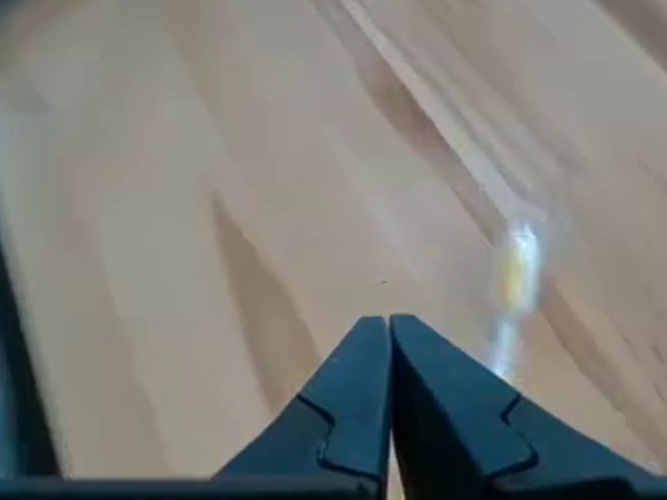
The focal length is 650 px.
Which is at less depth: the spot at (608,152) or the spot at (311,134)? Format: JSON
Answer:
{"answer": "spot at (608,152)"}
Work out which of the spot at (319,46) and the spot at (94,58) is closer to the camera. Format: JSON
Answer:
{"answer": "spot at (319,46)"}
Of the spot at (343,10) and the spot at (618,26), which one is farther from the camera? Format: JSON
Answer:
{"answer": "spot at (343,10)"}
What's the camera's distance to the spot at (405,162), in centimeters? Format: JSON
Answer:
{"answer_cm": 29.1}
